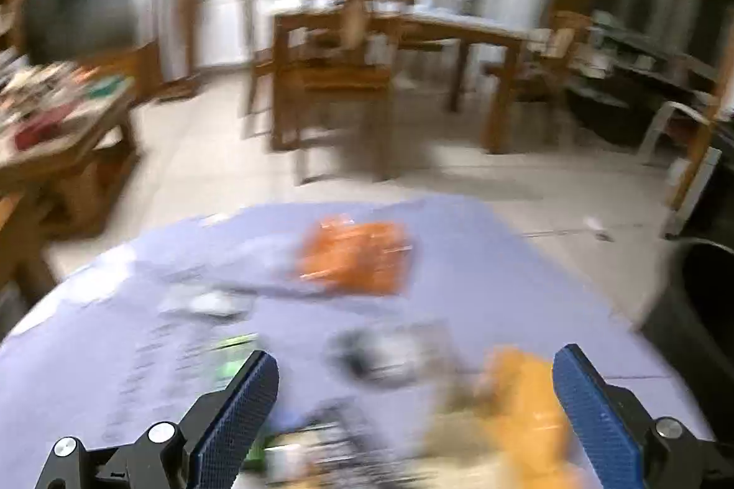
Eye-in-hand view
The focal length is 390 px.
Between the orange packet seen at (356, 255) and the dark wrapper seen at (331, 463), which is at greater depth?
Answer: The orange packet lies farther out.
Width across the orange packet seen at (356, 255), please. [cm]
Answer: 5.6 cm
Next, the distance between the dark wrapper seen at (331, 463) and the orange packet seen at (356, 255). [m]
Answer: Estimated: 0.153 m.
